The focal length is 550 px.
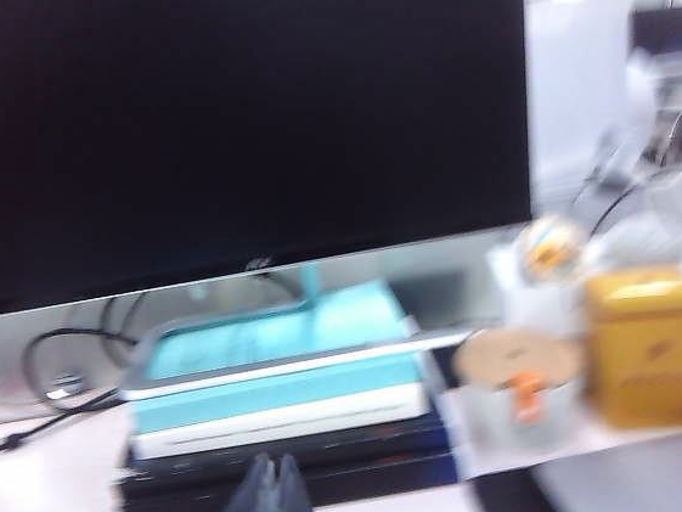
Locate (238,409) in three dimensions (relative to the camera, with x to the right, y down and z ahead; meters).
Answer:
(-0.089, 0.133, 0.482)

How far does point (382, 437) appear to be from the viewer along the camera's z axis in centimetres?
46.6

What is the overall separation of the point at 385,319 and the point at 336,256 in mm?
93

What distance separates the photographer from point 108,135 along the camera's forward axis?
1.499 ft

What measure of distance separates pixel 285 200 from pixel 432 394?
22.2cm

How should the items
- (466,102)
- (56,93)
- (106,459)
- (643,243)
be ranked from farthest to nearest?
(106,459), (643,243), (466,102), (56,93)

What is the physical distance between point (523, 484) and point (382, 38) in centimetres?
38.5

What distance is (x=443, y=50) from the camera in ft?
1.544

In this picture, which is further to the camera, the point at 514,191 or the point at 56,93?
the point at 514,191

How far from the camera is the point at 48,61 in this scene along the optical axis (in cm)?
43.4

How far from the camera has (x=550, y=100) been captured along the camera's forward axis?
67.9 cm

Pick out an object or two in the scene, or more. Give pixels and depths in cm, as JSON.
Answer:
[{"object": "yellow tin", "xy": [646, 347], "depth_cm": 47.2}, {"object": "small cup", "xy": [519, 380], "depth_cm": 45.1}]

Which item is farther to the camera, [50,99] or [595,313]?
[595,313]

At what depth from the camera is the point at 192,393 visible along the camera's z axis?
48.0 cm

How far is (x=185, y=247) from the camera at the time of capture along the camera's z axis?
1.626 ft

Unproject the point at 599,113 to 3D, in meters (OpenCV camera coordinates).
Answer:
(0.318, -0.175, 0.687)

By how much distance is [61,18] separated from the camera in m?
0.426

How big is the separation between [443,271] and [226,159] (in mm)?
344
